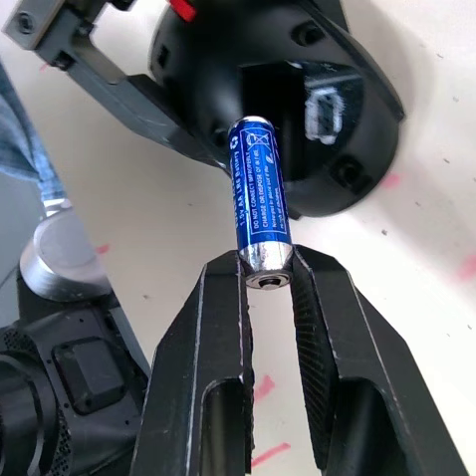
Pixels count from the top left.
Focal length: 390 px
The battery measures 1.3 cm across.
